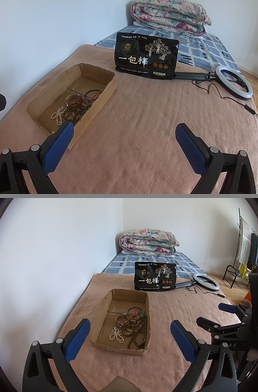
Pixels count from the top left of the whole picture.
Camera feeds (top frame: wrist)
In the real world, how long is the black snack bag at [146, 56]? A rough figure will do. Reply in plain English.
About 23 centimetres, I think.
